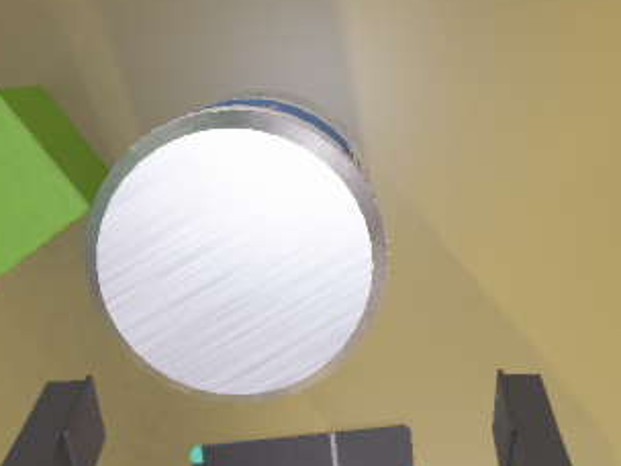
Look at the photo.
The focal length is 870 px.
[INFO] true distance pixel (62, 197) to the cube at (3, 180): 1.8 cm
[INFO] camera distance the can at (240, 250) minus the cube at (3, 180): -6.5 cm
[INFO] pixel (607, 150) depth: 31.4 cm
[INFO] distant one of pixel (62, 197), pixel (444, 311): Pixel (444, 311)
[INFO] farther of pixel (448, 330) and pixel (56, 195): Pixel (448, 330)
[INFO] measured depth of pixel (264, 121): 20.8 cm
